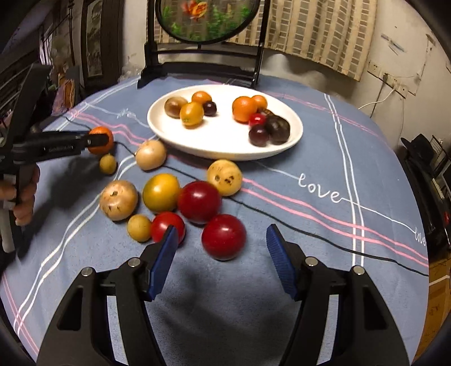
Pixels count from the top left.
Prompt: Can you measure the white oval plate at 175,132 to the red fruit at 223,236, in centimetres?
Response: 18.9 cm

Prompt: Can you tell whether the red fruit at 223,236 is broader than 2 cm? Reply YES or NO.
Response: YES

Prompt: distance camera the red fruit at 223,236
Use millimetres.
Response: 129 mm

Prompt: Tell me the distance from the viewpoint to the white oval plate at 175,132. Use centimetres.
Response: 25.4 cm

